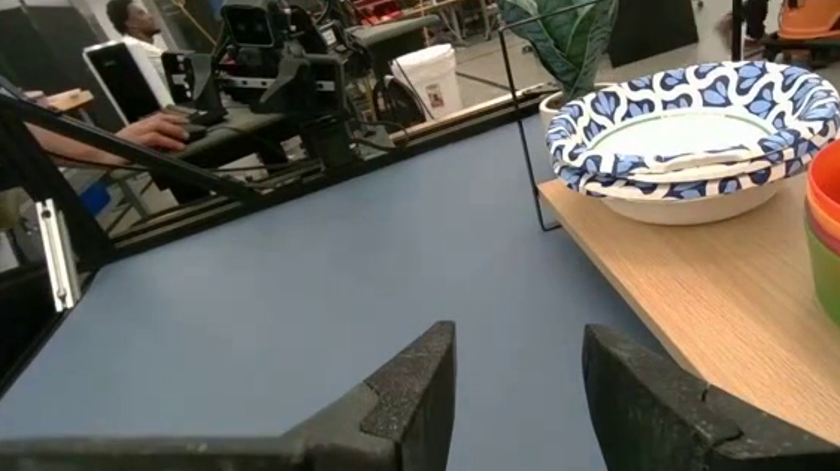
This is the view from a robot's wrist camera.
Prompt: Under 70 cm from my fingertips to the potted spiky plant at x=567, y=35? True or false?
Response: True.

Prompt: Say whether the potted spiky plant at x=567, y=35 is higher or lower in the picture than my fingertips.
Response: Higher.

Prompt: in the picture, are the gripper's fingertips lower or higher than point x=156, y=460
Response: Higher.

